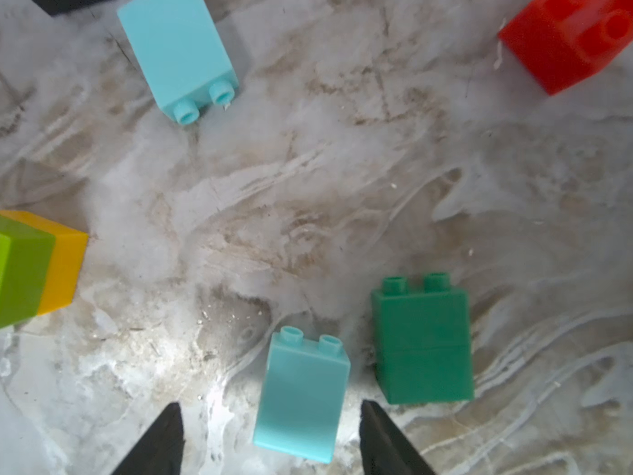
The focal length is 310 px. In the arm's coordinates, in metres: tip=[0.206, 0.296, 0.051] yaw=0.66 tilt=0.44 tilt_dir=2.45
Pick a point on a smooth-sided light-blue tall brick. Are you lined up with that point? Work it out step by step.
Smooth-sided light-blue tall brick: at (299, 394)
Spot straight below the gripper: (280, 385)
Offset right in the picture ≈ 0.008 m
Offset up in the picture ≈ -0.003 m
Picture right, in the arm's axes = (cos(yaw), sin(yaw)) = (cos(0.66), sin(0.66)) = (0.790, 0.613)
Picture up, in the arm's axes = (-sin(yaw), cos(yaw)) = (-0.613, 0.790)
Move = offset right * picture right + offset up * picture up = 0.008 * (0.790, 0.613) + (-0.003) * (-0.613, 0.790) = (0.008, 0.003) m
Goal = tip + move = (0.206, 0.296) + (0.008, 0.003) = (0.214, 0.299) m
Length of the move = sqrt(0.008^2 + 0.003^2) = 0.009 m
Lined up (within 0.02 m)? 0.009 < 0.02, so yes
